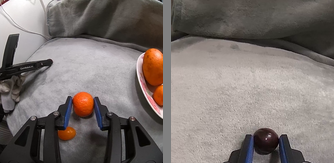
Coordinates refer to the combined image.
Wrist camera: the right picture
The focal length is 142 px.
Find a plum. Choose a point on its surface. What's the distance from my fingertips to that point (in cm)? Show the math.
Where the fingertips would meet: pixel (266, 139), depth: about 13.1 cm
Plum: pixel (266, 140), depth: about 11.5 cm
Ahead = object depth - fingertip depth = 11.5 - 13.1 = -1.6 cm
Right of the fingertips: about 0.0 cm
Down from the fingertips: about -0.3 cm
Total distance = sqrt(ahead^2 + right^2 + down^2) = sqrt((-1.6)^2 + 0.0^2 + (-0.3)^2) = 1.6 cm
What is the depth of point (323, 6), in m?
0.164
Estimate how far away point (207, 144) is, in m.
0.113
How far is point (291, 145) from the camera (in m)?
0.132
